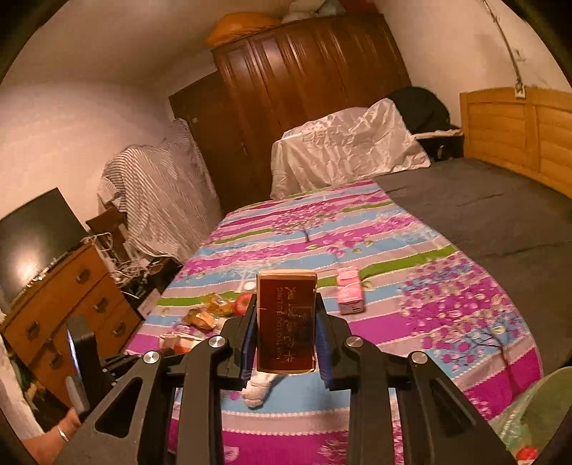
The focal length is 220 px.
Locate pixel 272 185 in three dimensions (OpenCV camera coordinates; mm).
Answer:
(-102, -481, 1759)

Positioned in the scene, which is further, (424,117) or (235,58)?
(235,58)

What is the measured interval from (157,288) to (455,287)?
5.197ft

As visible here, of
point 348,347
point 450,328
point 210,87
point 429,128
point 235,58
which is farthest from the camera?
point 210,87

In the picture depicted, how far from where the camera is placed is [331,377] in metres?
0.07

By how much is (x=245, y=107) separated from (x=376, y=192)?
174.6 cm

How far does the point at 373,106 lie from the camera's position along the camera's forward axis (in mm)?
1583

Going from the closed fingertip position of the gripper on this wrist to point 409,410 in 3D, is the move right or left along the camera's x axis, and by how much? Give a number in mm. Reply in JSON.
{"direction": "right", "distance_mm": 42}

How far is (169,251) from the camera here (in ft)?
4.87

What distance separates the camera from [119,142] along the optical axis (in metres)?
1.59

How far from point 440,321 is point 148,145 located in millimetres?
2607

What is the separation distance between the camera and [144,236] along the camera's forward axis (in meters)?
1.46

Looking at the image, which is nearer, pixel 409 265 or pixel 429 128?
pixel 409 265

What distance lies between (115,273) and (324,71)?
259.8cm

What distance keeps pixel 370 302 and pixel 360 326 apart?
7.5cm

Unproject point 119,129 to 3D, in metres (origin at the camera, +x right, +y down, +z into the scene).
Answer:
(-1.758, -1.217, 1.589)

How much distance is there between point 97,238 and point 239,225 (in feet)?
3.86

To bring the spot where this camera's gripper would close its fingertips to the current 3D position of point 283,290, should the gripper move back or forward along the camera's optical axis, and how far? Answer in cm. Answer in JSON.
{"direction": "back", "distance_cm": 2.5}

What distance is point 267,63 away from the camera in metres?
1.73

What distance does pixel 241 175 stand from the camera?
2685mm

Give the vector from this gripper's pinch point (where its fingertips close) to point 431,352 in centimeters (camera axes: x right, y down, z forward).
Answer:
(26.1, 15.7, 16.5)

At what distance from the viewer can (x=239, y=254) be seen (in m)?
0.87

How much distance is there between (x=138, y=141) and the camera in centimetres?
186.3

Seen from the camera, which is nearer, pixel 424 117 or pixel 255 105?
pixel 424 117

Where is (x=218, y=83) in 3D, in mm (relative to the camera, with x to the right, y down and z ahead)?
(-870, -2108, 2215)

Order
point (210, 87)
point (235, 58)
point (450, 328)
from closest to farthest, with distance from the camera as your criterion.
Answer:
point (450, 328), point (235, 58), point (210, 87)

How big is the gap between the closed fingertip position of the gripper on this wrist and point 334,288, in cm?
43.8
